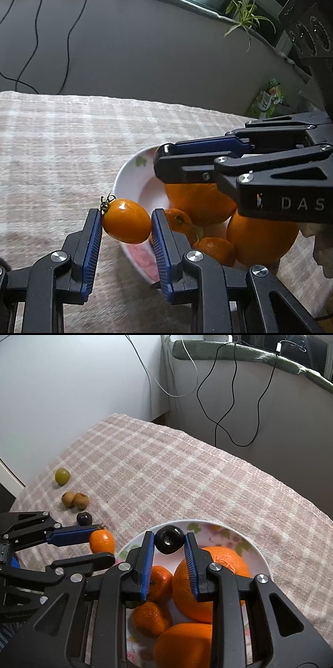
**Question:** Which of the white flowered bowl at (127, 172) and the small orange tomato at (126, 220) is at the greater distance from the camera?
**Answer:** the white flowered bowl

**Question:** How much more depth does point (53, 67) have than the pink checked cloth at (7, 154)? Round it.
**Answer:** 12 in

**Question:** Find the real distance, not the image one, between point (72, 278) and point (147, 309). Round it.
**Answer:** 4 in

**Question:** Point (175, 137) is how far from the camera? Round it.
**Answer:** 12 in

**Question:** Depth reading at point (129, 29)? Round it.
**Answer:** 19 in

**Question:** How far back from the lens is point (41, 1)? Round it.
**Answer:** 13 in

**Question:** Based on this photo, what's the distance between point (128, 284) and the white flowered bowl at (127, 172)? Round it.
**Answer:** 4 in

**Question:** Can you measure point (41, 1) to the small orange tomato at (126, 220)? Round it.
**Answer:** 20 in

